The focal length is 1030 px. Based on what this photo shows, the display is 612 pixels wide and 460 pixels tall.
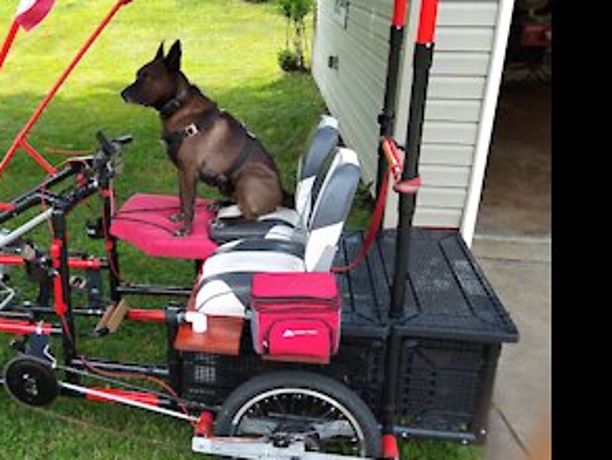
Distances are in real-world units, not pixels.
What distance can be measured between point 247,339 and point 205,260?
2.65 feet

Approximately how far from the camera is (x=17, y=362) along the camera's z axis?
340 cm

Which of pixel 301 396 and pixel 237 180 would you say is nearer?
pixel 301 396

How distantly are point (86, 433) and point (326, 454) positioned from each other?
965mm

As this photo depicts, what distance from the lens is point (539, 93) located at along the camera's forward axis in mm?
11588

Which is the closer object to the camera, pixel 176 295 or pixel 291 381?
pixel 291 381

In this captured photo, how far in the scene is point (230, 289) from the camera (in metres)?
3.23

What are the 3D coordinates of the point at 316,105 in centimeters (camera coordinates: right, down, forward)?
(12, -138, 1157)

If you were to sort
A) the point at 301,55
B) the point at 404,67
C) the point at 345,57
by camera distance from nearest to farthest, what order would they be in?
the point at 404,67, the point at 345,57, the point at 301,55

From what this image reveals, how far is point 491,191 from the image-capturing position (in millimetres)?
7141

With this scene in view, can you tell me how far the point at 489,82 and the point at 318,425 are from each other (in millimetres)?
2842

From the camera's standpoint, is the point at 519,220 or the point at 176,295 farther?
the point at 519,220

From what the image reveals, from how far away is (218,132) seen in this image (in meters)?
4.38

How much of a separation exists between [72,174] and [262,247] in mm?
773

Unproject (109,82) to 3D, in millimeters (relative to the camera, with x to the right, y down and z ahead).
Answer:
(-2569, -1947, 13327)

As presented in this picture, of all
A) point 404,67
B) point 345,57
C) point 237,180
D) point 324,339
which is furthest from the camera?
point 345,57

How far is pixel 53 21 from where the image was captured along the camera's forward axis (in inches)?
774

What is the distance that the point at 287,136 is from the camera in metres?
9.86

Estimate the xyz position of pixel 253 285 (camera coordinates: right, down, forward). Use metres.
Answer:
(-0.15, 0.16, 2.99)

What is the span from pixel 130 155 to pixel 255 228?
4458 millimetres

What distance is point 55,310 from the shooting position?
11.8 feet

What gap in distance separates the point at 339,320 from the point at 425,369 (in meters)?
0.35

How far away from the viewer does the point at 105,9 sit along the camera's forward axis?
2131cm
